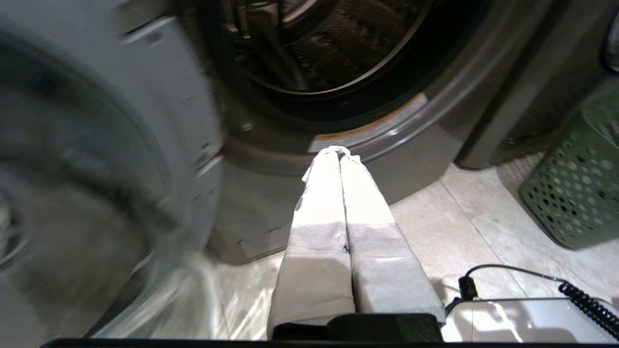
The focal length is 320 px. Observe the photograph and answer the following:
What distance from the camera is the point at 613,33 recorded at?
0.562m

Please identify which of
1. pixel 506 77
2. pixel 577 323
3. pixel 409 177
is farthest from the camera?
pixel 409 177

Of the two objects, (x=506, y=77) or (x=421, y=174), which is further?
(x=421, y=174)

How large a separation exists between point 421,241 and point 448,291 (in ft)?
0.441

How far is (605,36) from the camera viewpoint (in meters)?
0.568

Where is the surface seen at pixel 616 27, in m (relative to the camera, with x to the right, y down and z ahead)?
(0.547, -0.272, 0.552)

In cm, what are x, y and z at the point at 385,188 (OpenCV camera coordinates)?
(19.2, 1.7, 76.7)

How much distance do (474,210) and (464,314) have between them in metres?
0.447

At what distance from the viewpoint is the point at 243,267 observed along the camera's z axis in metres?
0.807

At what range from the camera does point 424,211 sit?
882mm

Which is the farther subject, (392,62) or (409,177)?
(409,177)

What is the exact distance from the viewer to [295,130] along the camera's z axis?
0.531 m

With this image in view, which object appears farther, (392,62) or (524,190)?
(524,190)

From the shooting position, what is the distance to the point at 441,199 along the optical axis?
2.951 ft

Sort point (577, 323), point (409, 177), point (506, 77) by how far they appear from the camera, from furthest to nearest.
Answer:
point (409, 177), point (506, 77), point (577, 323)

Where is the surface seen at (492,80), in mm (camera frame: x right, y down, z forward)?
(353, -191, 592)

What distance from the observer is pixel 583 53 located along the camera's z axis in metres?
0.594

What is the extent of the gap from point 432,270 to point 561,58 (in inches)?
20.95

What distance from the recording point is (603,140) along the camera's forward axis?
0.637 metres

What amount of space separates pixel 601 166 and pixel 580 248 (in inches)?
9.23

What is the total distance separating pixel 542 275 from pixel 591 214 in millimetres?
182

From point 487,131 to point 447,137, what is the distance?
0.534 ft

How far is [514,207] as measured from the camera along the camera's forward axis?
2.898 feet
